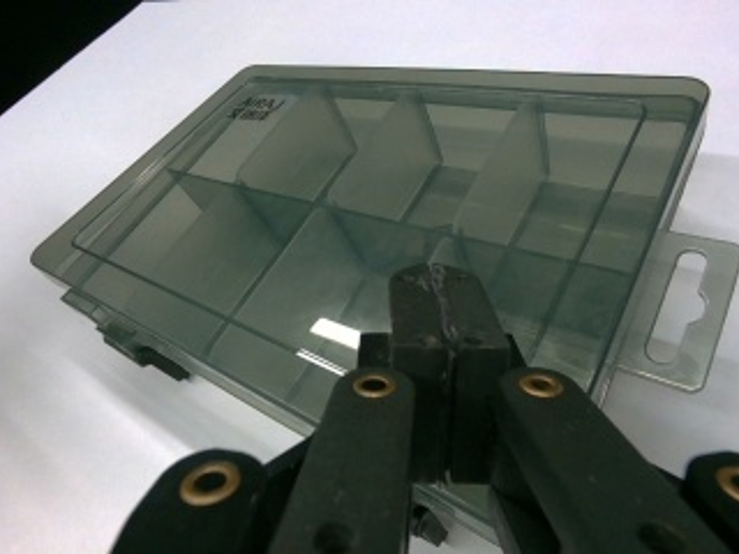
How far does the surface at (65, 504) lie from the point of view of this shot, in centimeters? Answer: 18.8 cm
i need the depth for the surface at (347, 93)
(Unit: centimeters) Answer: 21.8 cm
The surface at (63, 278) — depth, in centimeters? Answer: 19.5 cm
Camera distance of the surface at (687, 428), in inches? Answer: 5.1 in
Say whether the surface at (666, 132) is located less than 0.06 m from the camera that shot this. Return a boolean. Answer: False
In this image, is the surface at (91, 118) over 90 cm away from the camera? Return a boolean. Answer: False
